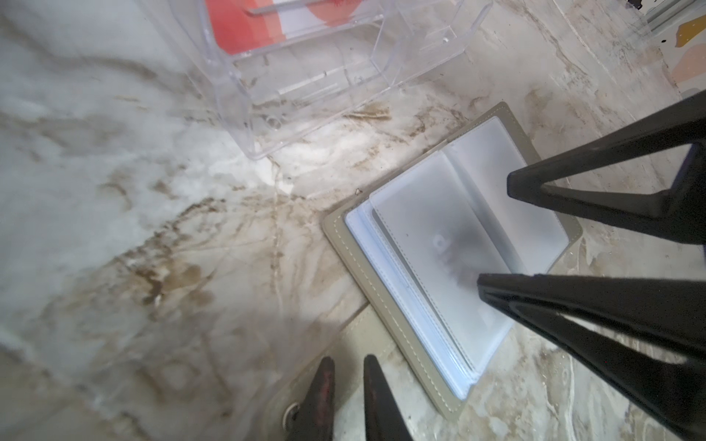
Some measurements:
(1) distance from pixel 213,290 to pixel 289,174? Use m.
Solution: approx. 0.055 meters
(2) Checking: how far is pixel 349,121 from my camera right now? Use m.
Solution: approx. 0.136 meters
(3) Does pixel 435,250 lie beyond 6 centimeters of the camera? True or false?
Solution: true
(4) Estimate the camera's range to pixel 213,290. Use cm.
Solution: approx. 9.2 centimeters
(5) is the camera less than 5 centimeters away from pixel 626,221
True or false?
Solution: false
